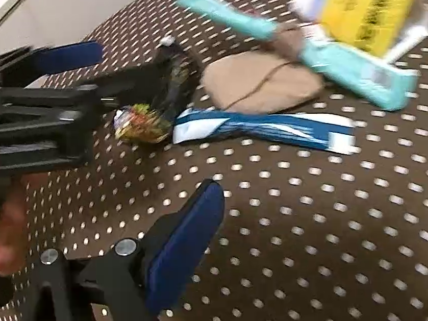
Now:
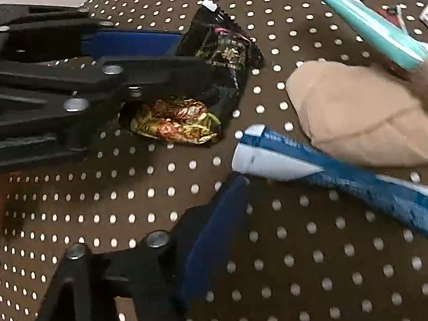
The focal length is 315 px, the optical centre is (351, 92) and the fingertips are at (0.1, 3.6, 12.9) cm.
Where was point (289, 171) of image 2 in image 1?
[207, 128]
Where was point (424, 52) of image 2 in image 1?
[273, 25]
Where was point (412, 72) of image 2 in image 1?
[271, 41]
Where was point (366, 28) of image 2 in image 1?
[232, 23]
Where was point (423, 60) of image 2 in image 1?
[272, 30]
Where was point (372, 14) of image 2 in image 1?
[235, 13]
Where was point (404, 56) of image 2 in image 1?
[261, 33]
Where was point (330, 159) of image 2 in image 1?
[237, 115]
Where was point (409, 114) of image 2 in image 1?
[279, 70]
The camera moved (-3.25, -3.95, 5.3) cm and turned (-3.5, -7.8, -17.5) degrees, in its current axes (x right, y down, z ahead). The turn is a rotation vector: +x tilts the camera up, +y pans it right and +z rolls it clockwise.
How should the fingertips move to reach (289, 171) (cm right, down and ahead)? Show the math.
In image 1: (207, 128)
Lens distortion: large, but it has little effect on this depth
Corrected for the turn = (207, 128) rotated by (3.5, 7.8, 17.5) degrees = (255, 71)
Disparity in y = 71 - 171 = -100 px
Pixels from centre = 71 - 92 = -21 px
Depth = (focal length × move down - pixels from centre × move ahead) / disparity = (315 × (-3.95) - (-21) × 5.3) / (-100) = (-1244.25 - (-111.3)) / (-100) = -1132.95 / (-100) = 11.3 cm
Right of the camera ≈ -2.3 cm
Down from the camera ≈ 3.0 cm
Offset = (right, down, depth) - fingertips = (-2.3, 3.0, 11.3) - (0.1, 3.6, 12.9) = (-2.4, -0.6, -1.6) cm
Between the fingers? maybe
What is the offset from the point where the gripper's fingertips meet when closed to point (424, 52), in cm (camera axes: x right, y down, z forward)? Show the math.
In image 1: (273, 25)
Lens distortion: small
Corrected for the turn = (273, 25) rotated by (3.5, 7.8, 17.5) degrees = (342, -8)
Disparity in x = 342 - 424 = -82 px
Pixels from centre = 342 - 351 = -9 px
Depth = (focal length × move right - pixels from centre × move ahead) / disparity = (315 × (-3.25) - (-9) × 5.3) / (-82) = (-1023.75 - (-47.7)) / (-82) = -976.05 / (-82) = 11.9 cm
Right of the camera = (x - centre x) × depth / focal length = (424 - 351) × 11.9 / 315 = 2.8 cm
Down from the camera = (y - centre y) × depth / focal length = (52 - 92) × 11.9 / 315 = -1.5 cm
Offset = (right, down, depth) - fingertips = (2.8, -1.5, 11.9) - (0.1, 3.6, 12.9) = (2.7, -5.1, -1.0) cm
Between the fingers? no
